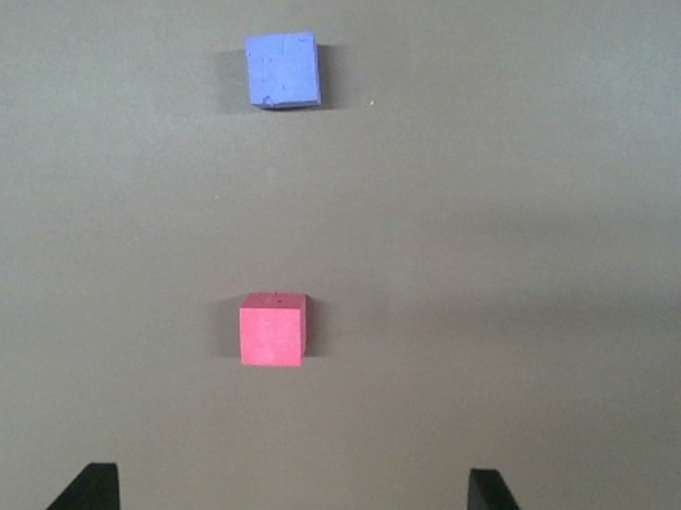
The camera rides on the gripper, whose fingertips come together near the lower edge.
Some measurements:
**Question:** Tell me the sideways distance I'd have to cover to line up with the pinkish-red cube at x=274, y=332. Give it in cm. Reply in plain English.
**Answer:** I need to move sideways to line up with the pinkish-red cube at x=274, y=332, and the move is 4.6 centimetres to the left.

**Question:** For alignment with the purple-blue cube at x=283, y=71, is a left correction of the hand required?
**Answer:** Yes.

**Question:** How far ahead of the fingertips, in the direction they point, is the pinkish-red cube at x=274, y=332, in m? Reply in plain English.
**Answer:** Looking down the gripper's axis, the fingertips are behind the pinkish-red cube at x=274, y=332 by 0.413 metres.

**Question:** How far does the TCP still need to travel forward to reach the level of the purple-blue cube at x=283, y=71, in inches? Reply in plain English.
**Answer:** In the gripper's forward direction, the gap from the tips to the purple-blue cube at x=283, y=71 measures 15.0 inches.

